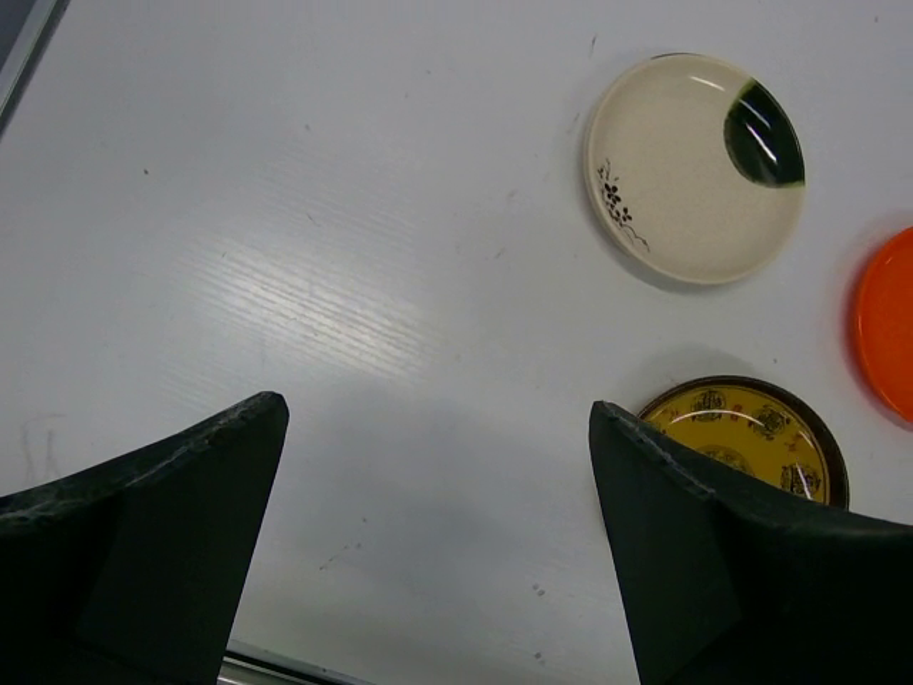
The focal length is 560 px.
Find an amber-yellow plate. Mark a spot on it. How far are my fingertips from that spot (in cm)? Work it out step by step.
Where the fingertips would meet: pixel (433, 410), depth ~ 14.9 cm
Amber-yellow plate: pixel (749, 424), depth ~ 36.3 cm
Forward = object depth - fingertip depth = 36.3 - 14.9 = 21.4 cm
Right of the fingertips ~ 19.7 cm
Down from the fingertips ~ 3.3 cm
Straight-line distance = sqrt(forward**2 + right**2 + down**2) = sqrt(21.4**2 + 19.7**2 + 3.3**2) = 29.3 cm
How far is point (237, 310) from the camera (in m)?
0.324
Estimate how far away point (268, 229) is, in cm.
32.9
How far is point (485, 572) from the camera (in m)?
0.340
